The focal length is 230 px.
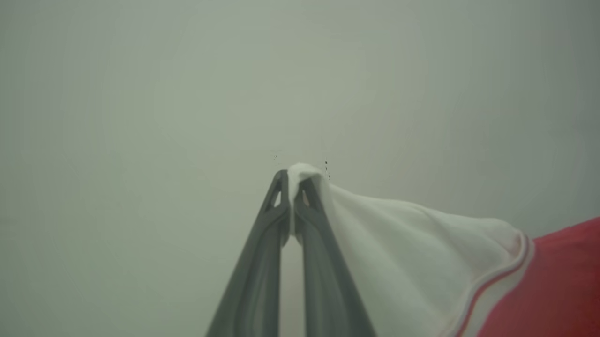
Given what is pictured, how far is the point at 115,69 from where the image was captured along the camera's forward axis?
38.3cm

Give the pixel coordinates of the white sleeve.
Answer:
(399, 253)
